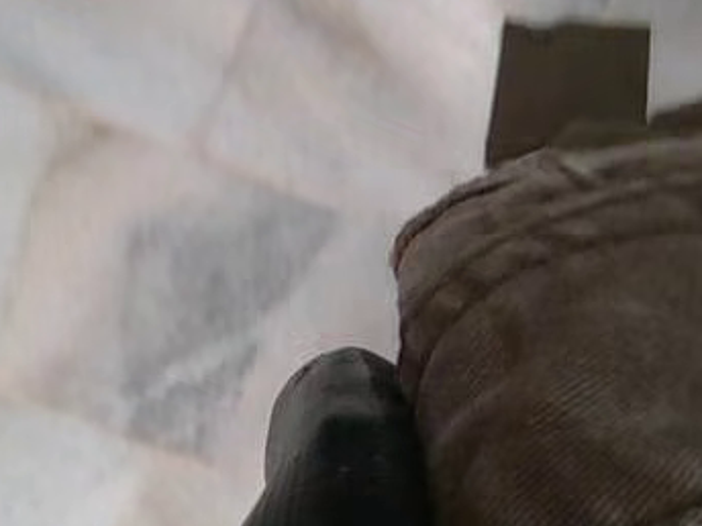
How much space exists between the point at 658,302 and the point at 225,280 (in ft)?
2.085

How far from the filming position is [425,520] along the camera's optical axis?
64 mm

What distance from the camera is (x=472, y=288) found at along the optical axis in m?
0.084

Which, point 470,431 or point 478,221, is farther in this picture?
point 478,221

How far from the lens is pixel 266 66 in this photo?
0.718 meters

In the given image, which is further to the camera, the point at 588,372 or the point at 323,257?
the point at 323,257

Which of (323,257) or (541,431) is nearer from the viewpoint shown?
(541,431)

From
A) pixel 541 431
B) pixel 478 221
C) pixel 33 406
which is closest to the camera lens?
pixel 541 431

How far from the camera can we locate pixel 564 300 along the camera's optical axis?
0.260ft

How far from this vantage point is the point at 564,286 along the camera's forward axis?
8.1 centimetres

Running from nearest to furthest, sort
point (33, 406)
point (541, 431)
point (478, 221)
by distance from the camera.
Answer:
point (541, 431)
point (478, 221)
point (33, 406)

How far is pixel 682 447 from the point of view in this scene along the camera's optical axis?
2.44 inches

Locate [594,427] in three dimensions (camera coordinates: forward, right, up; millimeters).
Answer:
(65, 19, -13)

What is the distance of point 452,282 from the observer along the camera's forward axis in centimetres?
8.7

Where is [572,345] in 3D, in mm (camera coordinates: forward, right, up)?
(75, 20, -8)

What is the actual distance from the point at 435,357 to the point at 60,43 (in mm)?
715

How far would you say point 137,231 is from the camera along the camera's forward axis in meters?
0.705

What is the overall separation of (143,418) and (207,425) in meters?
0.054

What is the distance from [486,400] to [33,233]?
69.3cm

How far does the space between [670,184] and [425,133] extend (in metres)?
0.630

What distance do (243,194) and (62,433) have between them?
255 mm

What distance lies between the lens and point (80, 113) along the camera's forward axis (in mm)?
715

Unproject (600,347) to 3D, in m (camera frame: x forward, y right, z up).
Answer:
(0.074, 0.023, -0.008)
